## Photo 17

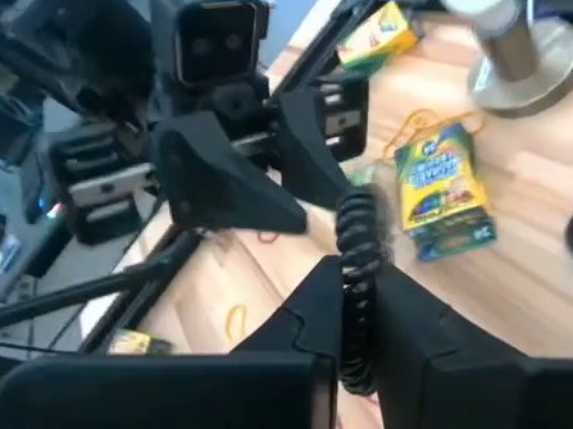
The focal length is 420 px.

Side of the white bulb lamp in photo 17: right.
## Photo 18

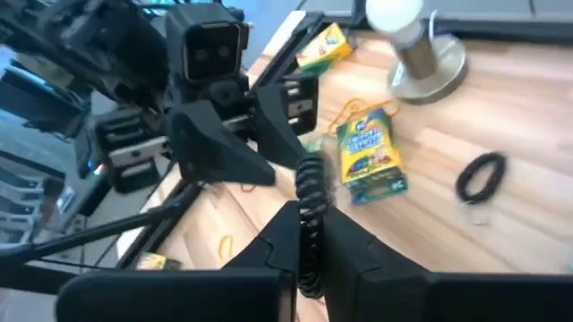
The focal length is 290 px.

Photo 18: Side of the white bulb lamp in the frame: right.
